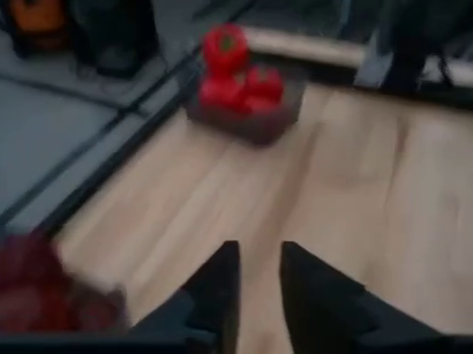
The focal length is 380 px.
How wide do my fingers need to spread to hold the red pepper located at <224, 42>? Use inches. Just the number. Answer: 3.0
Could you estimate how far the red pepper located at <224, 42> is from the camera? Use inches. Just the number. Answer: 24.1
